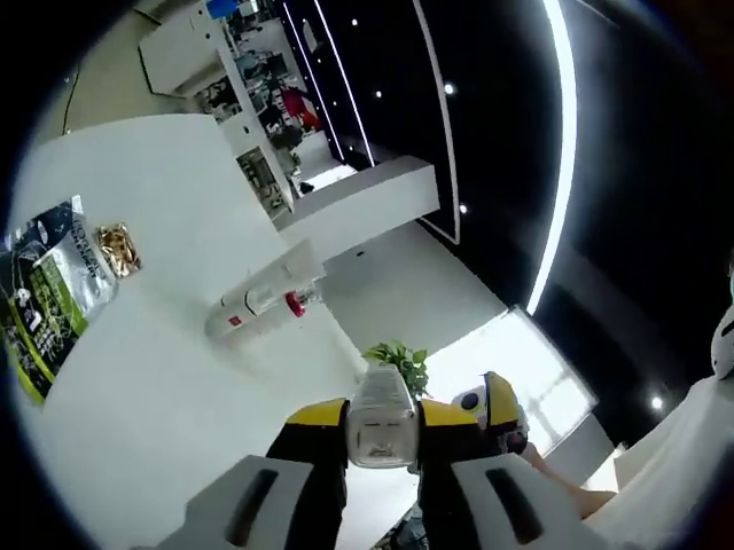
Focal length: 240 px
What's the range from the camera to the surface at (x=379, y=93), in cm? Around 297.2 centimetres.
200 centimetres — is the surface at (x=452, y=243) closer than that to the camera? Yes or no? No.
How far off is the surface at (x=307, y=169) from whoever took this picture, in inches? Around 198.9 inches.
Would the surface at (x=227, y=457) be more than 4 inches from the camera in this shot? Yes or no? Yes.
